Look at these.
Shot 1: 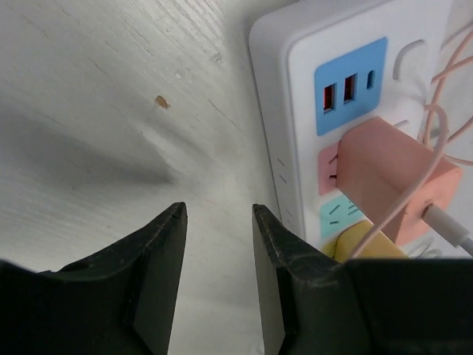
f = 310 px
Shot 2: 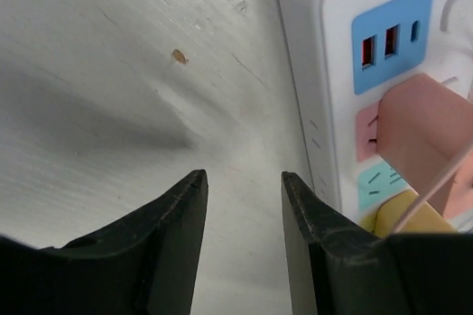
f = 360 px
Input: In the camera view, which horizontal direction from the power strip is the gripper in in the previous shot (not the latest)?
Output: Left.
